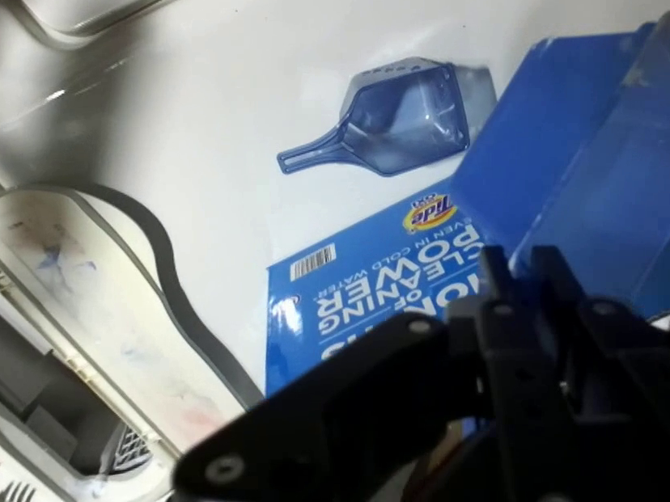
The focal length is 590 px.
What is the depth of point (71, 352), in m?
0.482
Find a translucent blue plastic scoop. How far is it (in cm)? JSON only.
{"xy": [399, 131], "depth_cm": 46.9}
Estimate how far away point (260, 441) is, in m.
0.089
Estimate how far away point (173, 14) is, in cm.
41.1
